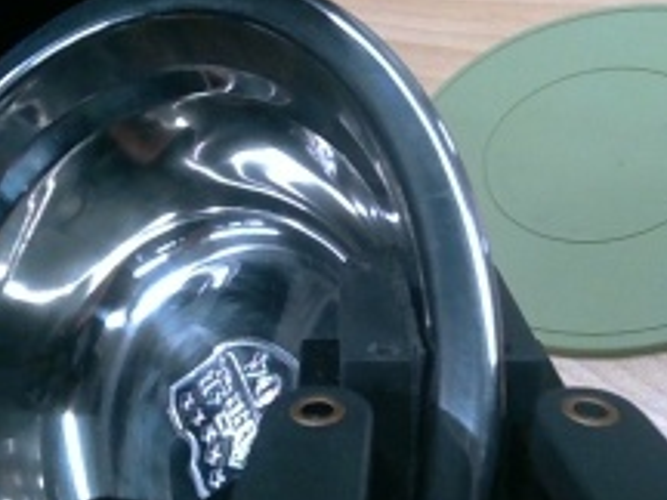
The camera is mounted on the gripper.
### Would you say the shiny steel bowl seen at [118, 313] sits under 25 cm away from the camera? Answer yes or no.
Yes.

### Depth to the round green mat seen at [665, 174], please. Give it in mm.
225 mm.

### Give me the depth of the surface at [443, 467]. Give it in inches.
2.7 in.

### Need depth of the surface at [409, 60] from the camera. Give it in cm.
32.4 cm.

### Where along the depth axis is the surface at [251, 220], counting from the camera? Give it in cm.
13.8 cm.

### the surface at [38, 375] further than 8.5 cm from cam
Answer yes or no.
Yes.

